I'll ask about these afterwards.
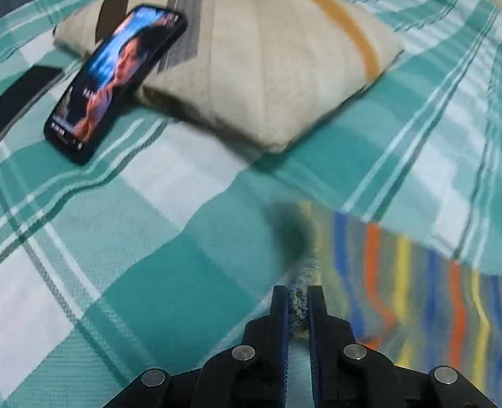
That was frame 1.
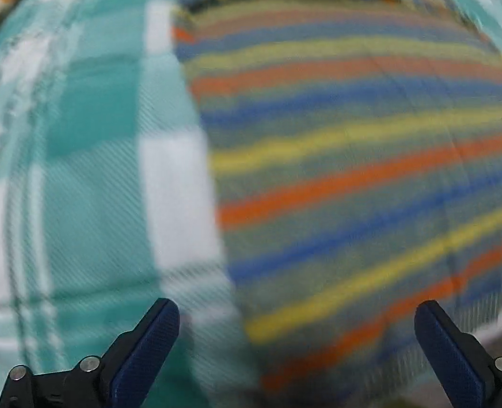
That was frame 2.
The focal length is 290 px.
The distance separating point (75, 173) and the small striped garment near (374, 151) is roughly 17.1 centimeters.
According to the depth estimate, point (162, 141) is 15.7 centimeters from the camera.
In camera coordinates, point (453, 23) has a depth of 25.4 centimeters.
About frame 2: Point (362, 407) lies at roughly 11.9 centimeters from the camera.
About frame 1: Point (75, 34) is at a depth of 27.1 centimeters.
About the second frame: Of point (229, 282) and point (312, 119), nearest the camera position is point (229, 282).
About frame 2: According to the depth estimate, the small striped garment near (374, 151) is 15.7 centimeters from the camera.
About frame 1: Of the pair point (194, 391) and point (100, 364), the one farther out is point (100, 364).
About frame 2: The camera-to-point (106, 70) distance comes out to 18.2 centimeters.
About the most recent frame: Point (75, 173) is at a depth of 14.5 centimeters.
